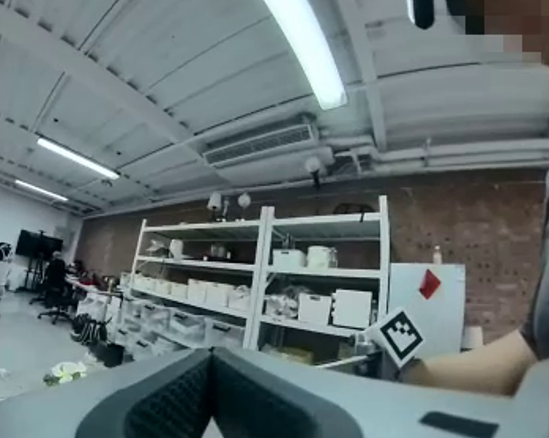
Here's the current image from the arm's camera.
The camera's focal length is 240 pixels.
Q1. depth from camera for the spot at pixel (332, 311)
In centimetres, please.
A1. 174.5 centimetres from the camera.

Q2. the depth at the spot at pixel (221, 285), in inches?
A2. Estimated at 85.8 inches.

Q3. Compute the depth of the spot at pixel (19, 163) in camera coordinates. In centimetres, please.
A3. About 296.9 centimetres.

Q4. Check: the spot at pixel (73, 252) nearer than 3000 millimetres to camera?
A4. No.

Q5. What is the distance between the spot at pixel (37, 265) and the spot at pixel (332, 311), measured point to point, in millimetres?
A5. It comes to 6865 millimetres.

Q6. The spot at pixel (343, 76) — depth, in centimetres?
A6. Close to 184.7 centimetres.

